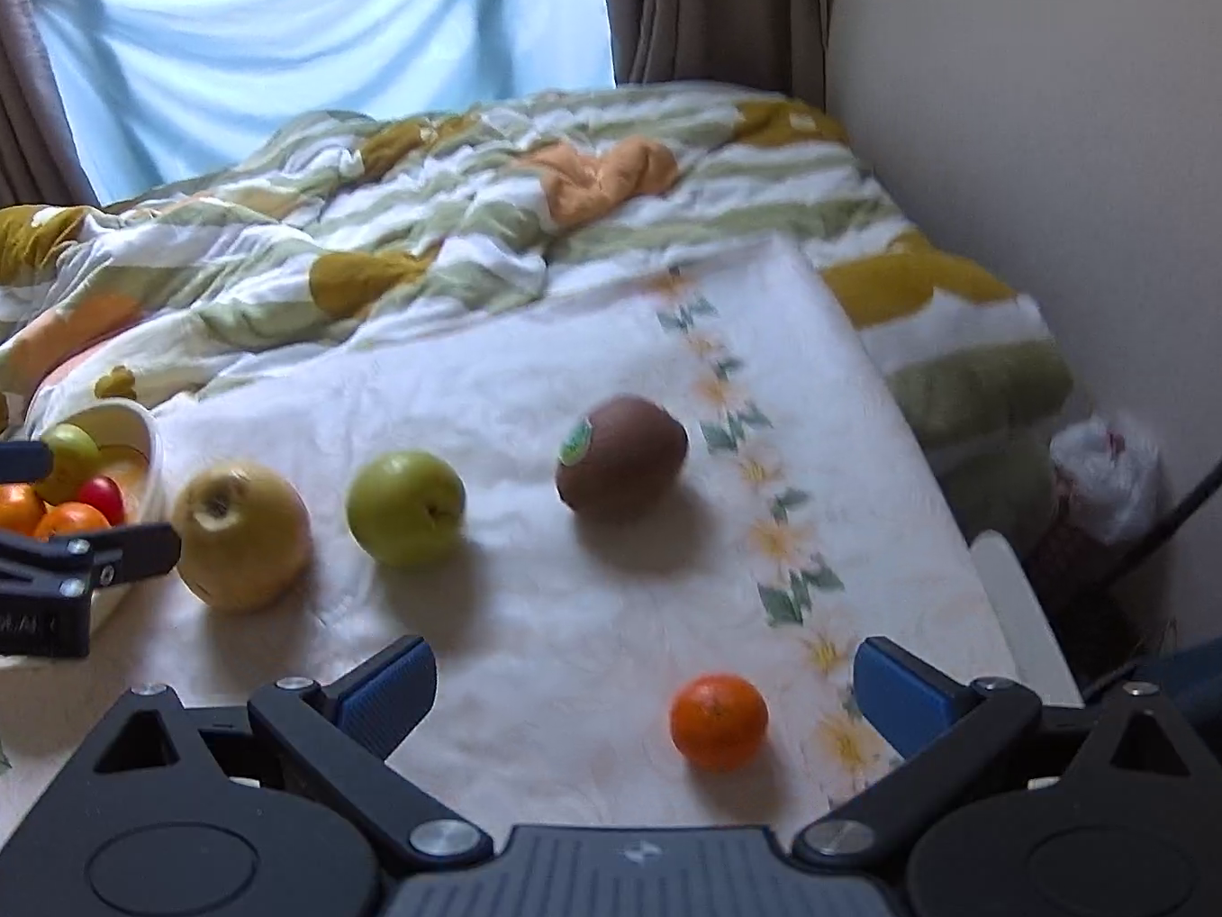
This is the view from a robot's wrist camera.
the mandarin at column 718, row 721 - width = 3.5 cm.
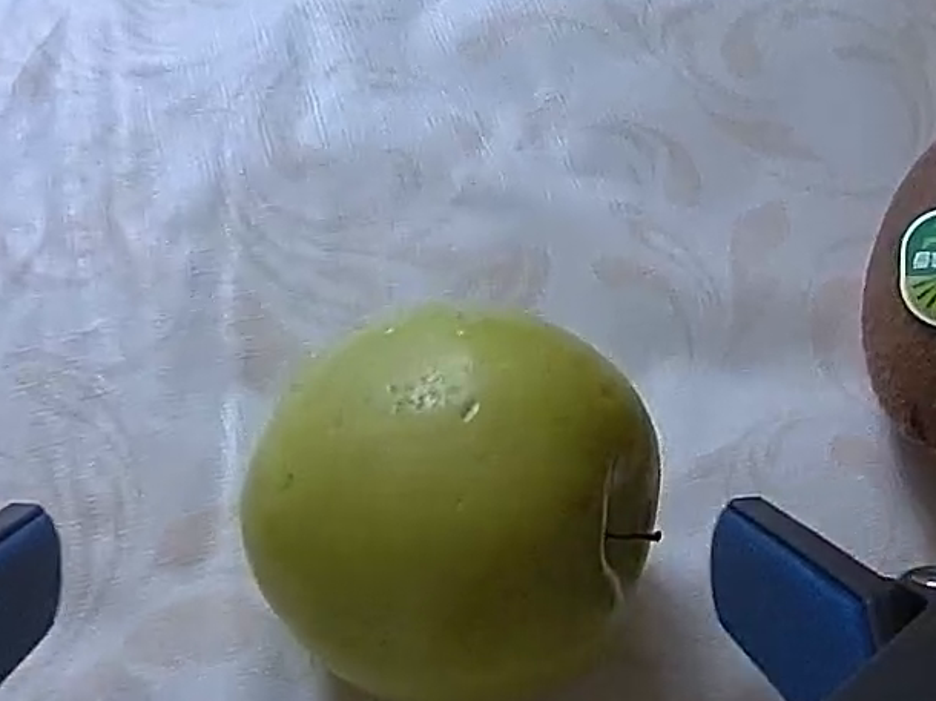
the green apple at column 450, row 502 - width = 4.8 cm.
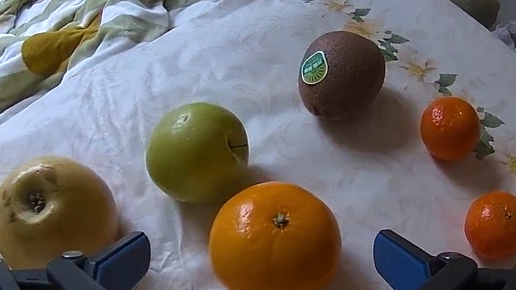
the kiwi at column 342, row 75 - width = 5.0 cm.
